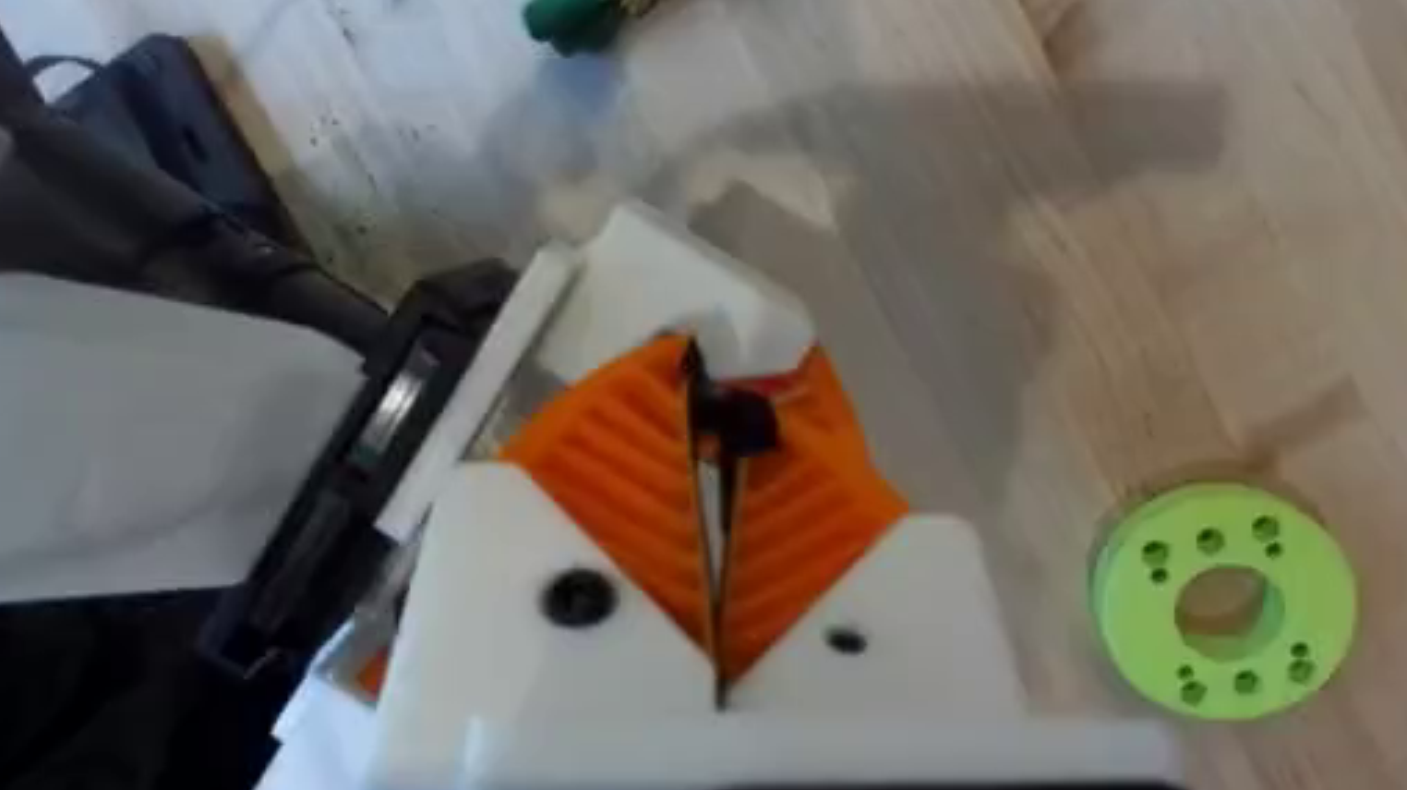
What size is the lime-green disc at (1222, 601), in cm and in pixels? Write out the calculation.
Real size: about 9.0 cm
Endpoints: (1092, 601), (1355, 601)
Size in pixels = 1355 - 1092 = 263 px
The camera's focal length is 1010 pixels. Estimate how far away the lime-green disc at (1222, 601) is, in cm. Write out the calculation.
Depth = focal length * real size / size in pixels = 1010 * 9.0 / 263 = 34.6 cm
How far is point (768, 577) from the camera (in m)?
0.15
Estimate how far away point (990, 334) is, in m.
0.38
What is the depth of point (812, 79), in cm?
37.3
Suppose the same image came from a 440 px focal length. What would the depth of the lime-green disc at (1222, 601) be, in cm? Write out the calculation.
Depth = focal length * real size / size in pixels = 440 * 9.0 / 263 = 15.1 cm
